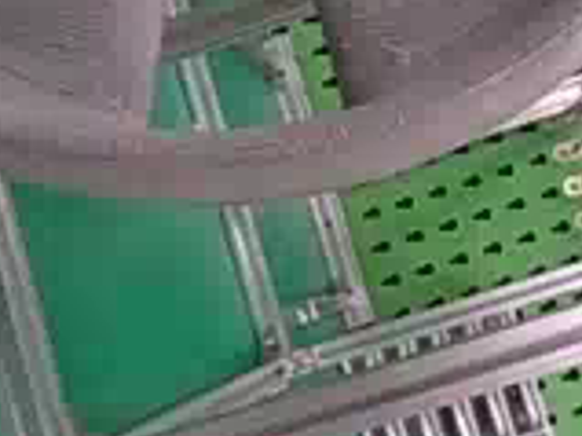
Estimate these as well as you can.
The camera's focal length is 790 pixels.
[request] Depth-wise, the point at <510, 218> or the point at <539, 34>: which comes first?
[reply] The point at <539, 34>
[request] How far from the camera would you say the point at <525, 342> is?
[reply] 28 cm
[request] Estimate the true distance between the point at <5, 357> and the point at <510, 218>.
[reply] 87 cm
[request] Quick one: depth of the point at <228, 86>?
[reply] 93 cm
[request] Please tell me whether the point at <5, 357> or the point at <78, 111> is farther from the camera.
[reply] The point at <5, 357>
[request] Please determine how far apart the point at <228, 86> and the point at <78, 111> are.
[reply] 75 cm
